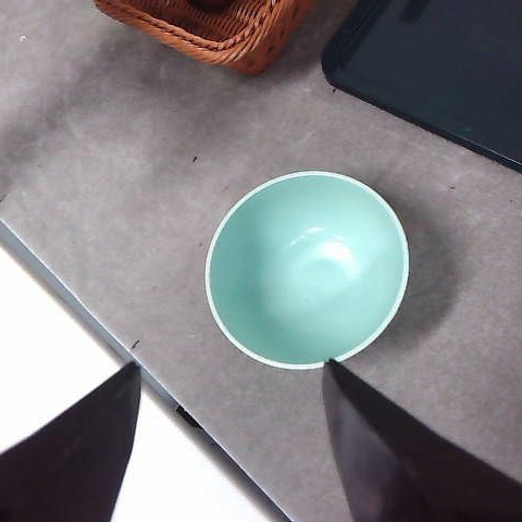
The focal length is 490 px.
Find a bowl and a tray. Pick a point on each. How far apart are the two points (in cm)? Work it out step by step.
Bowl: at (308, 266), depth ≈ 33.6 cm
Tray: at (460, 76), depth ≈ 33.6 cm
Difference across the image ≈ 16.6 cm
Depth difference = 33.6 − 33.6 = 0.0 cm
Straight-line distance = √(difference across the image² + depth difference²) = √(16.6² + 0.0²) = 16.6 cm
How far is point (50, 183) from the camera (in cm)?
46.3
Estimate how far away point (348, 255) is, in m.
0.325
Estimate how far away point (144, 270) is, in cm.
39.2
